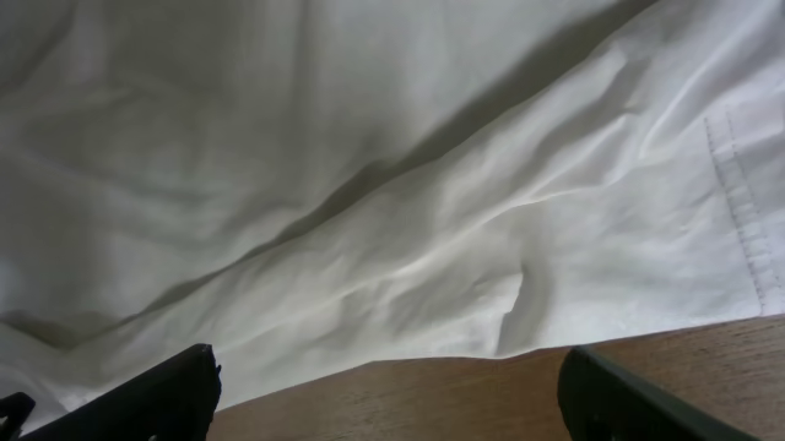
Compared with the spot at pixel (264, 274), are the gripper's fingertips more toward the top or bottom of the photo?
bottom

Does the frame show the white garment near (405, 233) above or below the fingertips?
above

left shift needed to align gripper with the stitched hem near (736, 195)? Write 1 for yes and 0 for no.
0

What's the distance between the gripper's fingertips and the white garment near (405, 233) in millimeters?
94 millimetres

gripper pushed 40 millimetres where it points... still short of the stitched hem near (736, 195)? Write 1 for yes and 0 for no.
1

